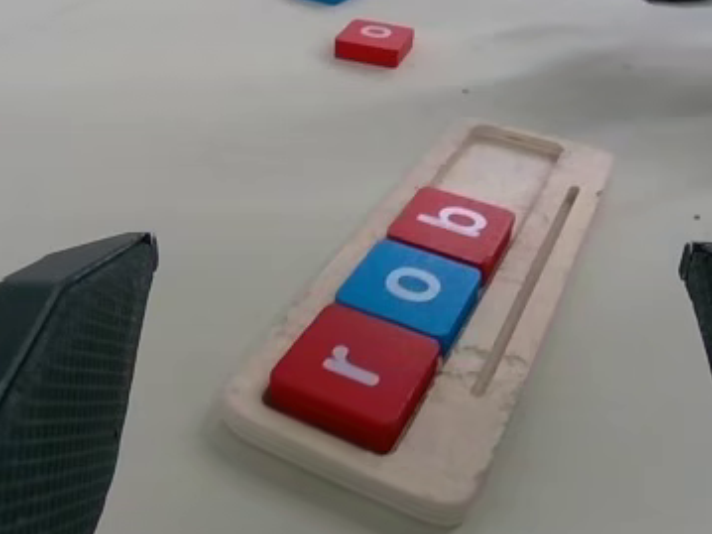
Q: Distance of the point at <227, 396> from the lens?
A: approximately 16.1 cm
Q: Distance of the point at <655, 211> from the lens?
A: approximately 24.7 cm
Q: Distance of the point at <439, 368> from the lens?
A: approximately 17.2 cm
